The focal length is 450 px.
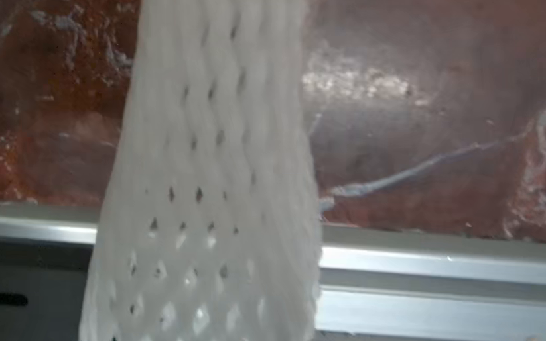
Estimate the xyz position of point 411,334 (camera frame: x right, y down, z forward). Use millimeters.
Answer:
(48, 58, 203)

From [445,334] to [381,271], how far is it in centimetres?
4.4

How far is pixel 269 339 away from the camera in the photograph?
0.10 m

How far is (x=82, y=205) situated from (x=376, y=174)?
0.10 m

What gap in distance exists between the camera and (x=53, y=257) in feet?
0.46

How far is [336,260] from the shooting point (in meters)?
0.17

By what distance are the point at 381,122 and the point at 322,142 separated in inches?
0.70

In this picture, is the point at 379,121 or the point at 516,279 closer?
the point at 379,121

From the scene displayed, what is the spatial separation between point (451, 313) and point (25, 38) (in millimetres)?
179

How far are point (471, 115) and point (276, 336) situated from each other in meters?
0.09

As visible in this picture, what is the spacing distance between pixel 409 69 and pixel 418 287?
8.4 cm

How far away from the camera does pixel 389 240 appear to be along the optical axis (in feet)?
0.58

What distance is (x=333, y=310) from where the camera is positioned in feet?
0.61

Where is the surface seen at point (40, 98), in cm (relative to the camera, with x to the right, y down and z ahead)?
(-6.7, -1.9, 11.7)

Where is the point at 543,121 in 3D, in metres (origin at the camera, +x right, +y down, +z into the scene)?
(0.075, -0.015, 0.163)

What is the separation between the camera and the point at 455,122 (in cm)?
15.6

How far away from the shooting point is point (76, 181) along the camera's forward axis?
5.29 inches

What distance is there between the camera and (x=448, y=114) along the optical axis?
15.4 cm

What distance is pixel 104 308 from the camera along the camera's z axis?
9.6 cm
